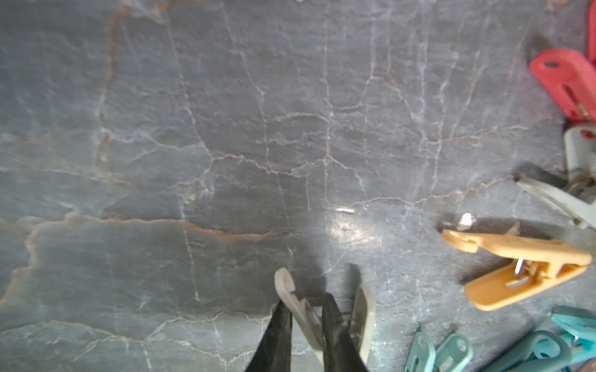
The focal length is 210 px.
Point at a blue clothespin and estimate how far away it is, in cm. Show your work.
Location: (452, 357)
Edge pixels: (410, 351), (472, 351)
Apparent size = 472 - 410 = 62 px
True size ≈ 3.2 cm
Depth = focal length * true size / apparent size = 210 * 3.2 / 62 = 10.8 cm
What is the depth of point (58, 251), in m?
0.070
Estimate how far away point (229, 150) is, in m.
0.068
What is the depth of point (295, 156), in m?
0.072
